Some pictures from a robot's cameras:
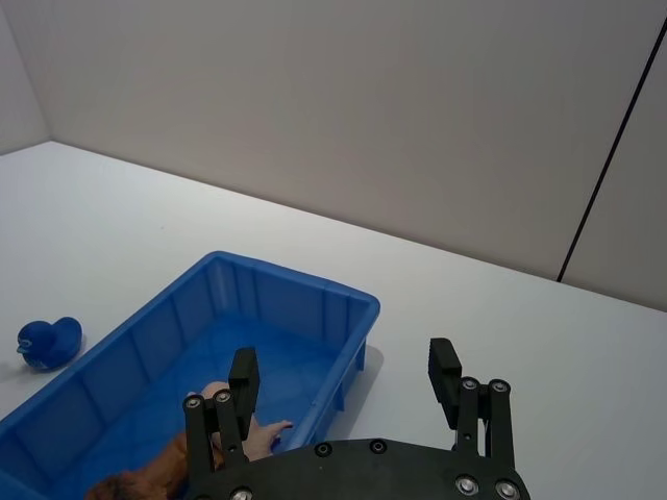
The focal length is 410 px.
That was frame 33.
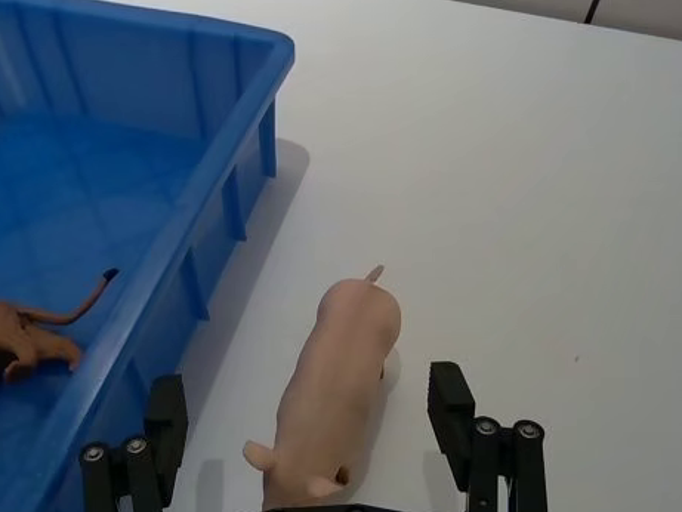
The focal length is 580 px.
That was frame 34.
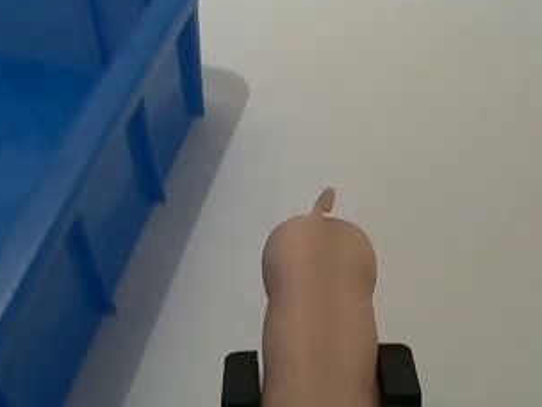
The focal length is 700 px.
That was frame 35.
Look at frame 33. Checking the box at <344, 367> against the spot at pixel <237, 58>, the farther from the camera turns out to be the spot at pixel <237, 58>.
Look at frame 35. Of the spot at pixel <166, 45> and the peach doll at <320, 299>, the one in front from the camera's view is the peach doll at <320, 299>.
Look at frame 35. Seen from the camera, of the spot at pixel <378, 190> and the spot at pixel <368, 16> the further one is the spot at pixel <368, 16>.
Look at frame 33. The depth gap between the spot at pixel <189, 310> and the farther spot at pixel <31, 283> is 0.096 meters.
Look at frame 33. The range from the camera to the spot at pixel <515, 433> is 0.324 meters.
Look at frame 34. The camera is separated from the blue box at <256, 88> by 0.237 meters.
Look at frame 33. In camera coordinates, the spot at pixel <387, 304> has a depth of 0.448 meters.
